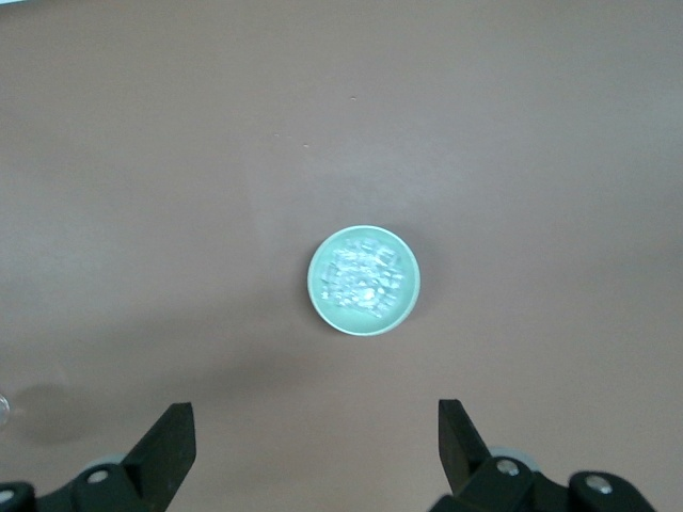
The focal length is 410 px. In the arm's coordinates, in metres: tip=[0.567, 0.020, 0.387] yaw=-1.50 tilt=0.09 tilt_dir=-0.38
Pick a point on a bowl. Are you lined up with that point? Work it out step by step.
Bowl: at (321, 303)
Where the gripper would land: (322, 294)
Offset right in the picture ≈ -0.001 m
Offset up in the picture ≈ -0.011 m
Picture right, in the arm's axes = (cos(yaw), sin(yaw)) = (cos(-1.50), sin(-1.50)) = (0.071, -0.997)
Picture up, in the arm's axes = (-sin(yaw), cos(yaw)) = (0.997, 0.071)
Move = offset right × picture right + offset up × picture up = -0.001 × (0.071, -0.997) + (-0.011) × (0.997, 0.071) = (-0.011, 0.000) m
New position = tip + move = (0.567, 0.020) + (-0.011, 0.000) = (0.556, 0.020) m
Length of the move = √((-0.011)² + 0.000²) = 0.011 m
Lined up (within 0.02 m)? 0.011 < 0.02, so yes
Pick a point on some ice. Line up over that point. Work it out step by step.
Ice: at (364, 275)
Where the gripper would land: (322, 294)
Offset right in the picture ≈ 0.054 m
Offset up in the picture ≈ 0.022 m
Picture right, in the arm's axes = (cos(yaw), sin(yaw)) = (cos(-1.50), sin(-1.50)) = (0.071, -0.997)
Picture up, in the arm's axes = (-sin(yaw), cos(yaw)) = (0.997, 0.071)
Move = offset right × picture right + offset up × picture up = 0.054 × (0.071, -0.997) + 0.022 × (0.997, 0.071) = (0.026, -0.052) m
New position = tip + move = (0.567, 0.020) + (0.026, -0.052) = (0.593, -0.032) m
Length of the move = √(0.026² + (-0.052)²) = 0.058 m
Lined up already (within 0.02 m)? 0.058 ≥ 0.02, so no
